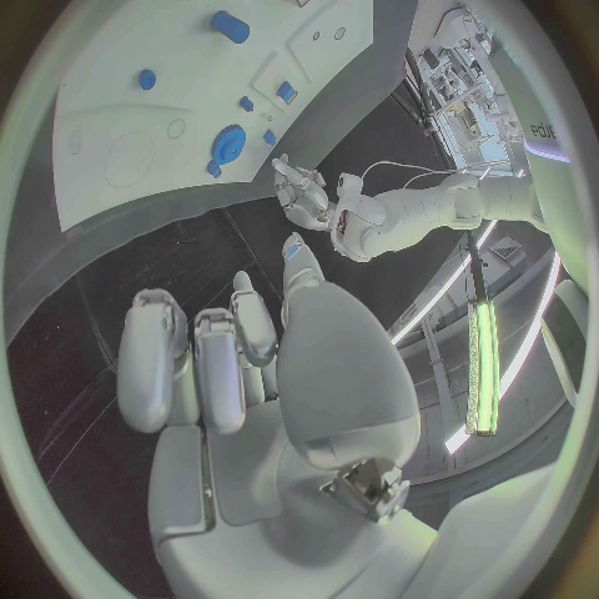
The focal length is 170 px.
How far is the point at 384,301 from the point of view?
45.73 inches

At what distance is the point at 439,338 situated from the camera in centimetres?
226.9

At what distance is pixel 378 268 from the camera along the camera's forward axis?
1073mm

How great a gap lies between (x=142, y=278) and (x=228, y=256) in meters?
0.44

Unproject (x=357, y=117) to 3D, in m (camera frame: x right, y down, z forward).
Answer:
(0.242, -0.551, 0.469)

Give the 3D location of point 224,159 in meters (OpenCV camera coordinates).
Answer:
(-0.114, -0.185, 0.226)

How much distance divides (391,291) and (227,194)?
47.01 inches

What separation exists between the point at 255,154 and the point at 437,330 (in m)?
3.80

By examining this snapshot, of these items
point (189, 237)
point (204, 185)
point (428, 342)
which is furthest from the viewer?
point (428, 342)

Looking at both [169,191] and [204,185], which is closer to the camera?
[169,191]

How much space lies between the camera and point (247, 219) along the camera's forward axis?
865 millimetres

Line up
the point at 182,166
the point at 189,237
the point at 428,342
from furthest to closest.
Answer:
the point at 428,342 > the point at 189,237 > the point at 182,166

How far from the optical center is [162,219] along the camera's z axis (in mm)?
238

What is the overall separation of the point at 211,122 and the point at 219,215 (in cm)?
69.1

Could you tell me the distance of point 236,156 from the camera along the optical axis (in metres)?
0.24

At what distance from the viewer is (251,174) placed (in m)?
0.37

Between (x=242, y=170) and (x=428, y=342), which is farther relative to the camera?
(x=428, y=342)

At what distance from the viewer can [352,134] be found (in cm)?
57.2

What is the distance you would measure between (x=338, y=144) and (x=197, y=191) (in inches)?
25.06

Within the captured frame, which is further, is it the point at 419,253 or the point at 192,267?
the point at 419,253

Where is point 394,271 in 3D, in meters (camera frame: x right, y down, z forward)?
(0.735, -0.162, 1.086)

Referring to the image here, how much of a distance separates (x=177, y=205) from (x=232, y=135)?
5.60 inches

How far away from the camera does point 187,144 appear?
164mm
